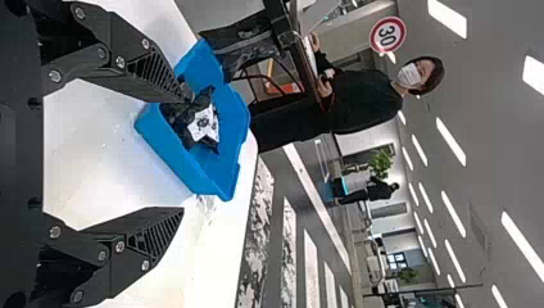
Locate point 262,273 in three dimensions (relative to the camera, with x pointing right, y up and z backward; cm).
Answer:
(-12.0, -104.7, -239.4)

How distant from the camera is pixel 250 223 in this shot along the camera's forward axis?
8.123 feet

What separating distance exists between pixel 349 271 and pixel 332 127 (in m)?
5.949

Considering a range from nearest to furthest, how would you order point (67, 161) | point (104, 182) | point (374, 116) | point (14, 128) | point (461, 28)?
point (14, 128)
point (67, 161)
point (104, 182)
point (374, 116)
point (461, 28)

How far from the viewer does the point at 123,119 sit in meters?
0.453

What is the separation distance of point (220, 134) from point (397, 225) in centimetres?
867.9

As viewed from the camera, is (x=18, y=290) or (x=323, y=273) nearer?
(x=18, y=290)

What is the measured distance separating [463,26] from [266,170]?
10.044ft

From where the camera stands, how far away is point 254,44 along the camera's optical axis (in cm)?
49.7

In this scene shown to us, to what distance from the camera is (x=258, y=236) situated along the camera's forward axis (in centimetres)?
253.2

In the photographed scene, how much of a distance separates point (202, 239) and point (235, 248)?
125mm

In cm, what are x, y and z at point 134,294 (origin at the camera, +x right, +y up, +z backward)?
(-19.3, -19.3, -37.5)

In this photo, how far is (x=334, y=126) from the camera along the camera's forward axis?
1555 mm

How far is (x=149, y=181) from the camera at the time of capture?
46.5 cm

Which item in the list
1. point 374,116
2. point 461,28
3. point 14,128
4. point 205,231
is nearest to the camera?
point 14,128

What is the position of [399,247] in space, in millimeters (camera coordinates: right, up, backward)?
(3684, -2824, -8282)

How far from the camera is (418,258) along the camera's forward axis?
8.174 m

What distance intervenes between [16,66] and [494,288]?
7013mm

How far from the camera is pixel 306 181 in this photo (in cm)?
494.4

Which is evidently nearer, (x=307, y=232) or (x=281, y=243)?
(x=281, y=243)

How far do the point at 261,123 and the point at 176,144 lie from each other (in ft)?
3.947

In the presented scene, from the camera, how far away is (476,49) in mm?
3591

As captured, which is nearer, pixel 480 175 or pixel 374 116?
pixel 374 116
